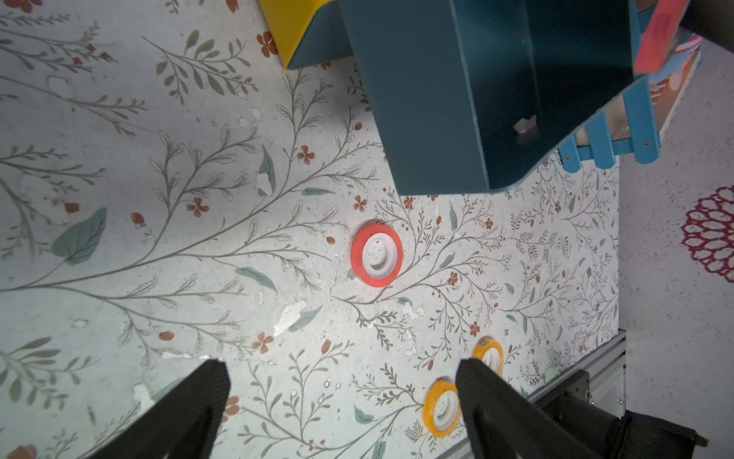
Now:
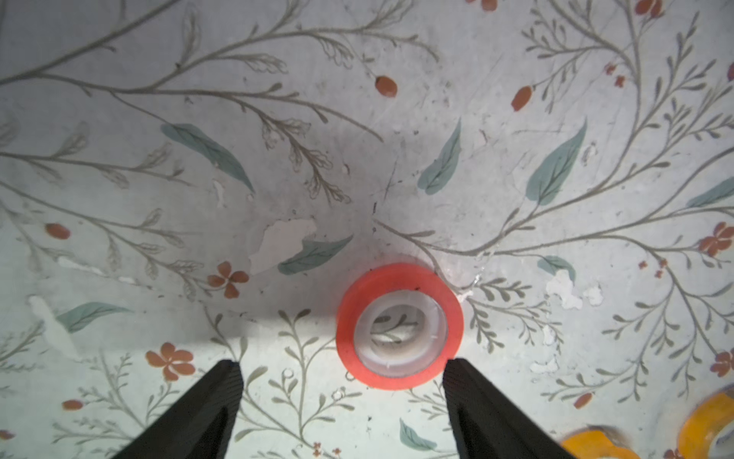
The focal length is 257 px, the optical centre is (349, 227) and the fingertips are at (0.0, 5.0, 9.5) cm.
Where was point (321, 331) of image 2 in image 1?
[310, 360]
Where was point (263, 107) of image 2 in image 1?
[282, 254]
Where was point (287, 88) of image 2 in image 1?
[292, 245]
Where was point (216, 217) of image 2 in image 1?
[258, 309]
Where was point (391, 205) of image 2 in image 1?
[337, 287]
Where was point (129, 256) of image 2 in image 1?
[208, 342]
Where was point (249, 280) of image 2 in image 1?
[273, 340]
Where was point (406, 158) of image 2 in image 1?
[341, 266]
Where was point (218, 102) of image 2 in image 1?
[262, 255]
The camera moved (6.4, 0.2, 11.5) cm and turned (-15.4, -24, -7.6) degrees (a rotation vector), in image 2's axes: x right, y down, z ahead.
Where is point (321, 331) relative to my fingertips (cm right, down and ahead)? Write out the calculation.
Match in image 1: (310, 360)
Lens distortion: small
With the camera's turn undone = (310, 360) rotated by (15.4, 24, 7.6) degrees = (407, 283)
Disparity in x = 407 - 321 = 86 px
Pixels from centre = 407 - 349 = 58 px
Depth = (focal length × move right - pixels from centre × move ahead) / disparity = (257 × 6.4 - 58 × 11.5) / 86 = (1644.8 - 667) / 86 = 977.8 / 86 = 11.4 cm
Right of the camera ≈ -1.2 cm
Down from the camera ≈ 4.3 cm
Offset = (right, down, depth) - fingertips = (-1.2, 4.3, 11.4) - (0.0, 5.0, 9.5) = (-1.2, -0.7, 1.9) cm
Between the fingers? no
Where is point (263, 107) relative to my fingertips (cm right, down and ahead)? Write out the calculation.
Match in image 1: (282, 254)
Lens distortion: small
With the camera's turn undone = (282, 254) rotated by (15.4, 24, 7.6) degrees = (393, 182)
Disparity in x = 393 - 263 = 130 px
Pixels from centre = 393 - 349 = 44 px
Depth = (focal length × move right - pixels from centre × move ahead) / disparity = (257 × 6.4 - 44 × 11.5) / 130 = (1644.8 - 506) / 130 = 1138.8 / 130 = 8.8 cm
Right of the camera ≈ -2.9 cm
Down from the camera ≈ -3.8 cm
Offset = (right, down, depth) - fingertips = (-2.9, -3.8, 8.8) - (0.0, 5.0, 9.5) = (-2.9, -8.8, -0.7) cm
Between the fingers? no
